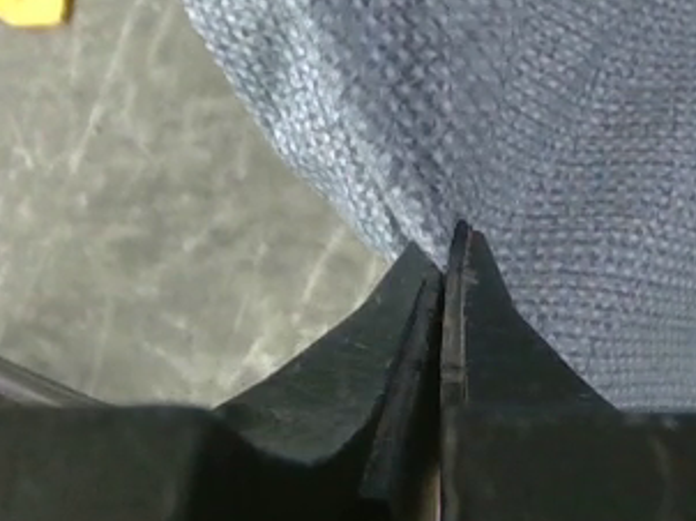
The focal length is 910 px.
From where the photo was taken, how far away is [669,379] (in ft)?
0.57

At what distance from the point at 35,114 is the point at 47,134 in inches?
0.76

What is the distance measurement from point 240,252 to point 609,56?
1.047 feet

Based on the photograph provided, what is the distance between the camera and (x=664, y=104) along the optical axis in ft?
0.53

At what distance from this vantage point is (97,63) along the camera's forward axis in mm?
541

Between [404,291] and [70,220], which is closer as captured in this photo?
[404,291]

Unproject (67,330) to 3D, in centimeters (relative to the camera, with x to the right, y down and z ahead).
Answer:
(-15.5, 3.7, 54.5)

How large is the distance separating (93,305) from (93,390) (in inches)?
1.80

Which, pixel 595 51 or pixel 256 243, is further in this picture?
pixel 256 243

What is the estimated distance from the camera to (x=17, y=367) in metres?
0.58

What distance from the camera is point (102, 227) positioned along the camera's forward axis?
529 millimetres

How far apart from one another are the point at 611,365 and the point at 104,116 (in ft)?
1.40

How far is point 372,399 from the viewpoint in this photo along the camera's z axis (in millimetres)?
83

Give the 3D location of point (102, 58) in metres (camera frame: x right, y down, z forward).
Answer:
(-0.141, -0.117, 0.538)

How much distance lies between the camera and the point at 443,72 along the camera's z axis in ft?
0.42

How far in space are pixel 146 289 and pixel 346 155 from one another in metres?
0.38

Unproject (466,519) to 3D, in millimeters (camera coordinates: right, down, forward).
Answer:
(4, 9, 33)

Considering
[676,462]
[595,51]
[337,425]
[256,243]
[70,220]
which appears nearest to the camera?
[676,462]

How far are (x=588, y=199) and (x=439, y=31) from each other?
1.84 inches

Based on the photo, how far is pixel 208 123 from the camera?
0.47 metres

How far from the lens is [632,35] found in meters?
0.15

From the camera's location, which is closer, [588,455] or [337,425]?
[588,455]

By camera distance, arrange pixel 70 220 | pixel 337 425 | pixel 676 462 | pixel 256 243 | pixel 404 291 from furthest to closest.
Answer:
1. pixel 70 220
2. pixel 256 243
3. pixel 404 291
4. pixel 337 425
5. pixel 676 462
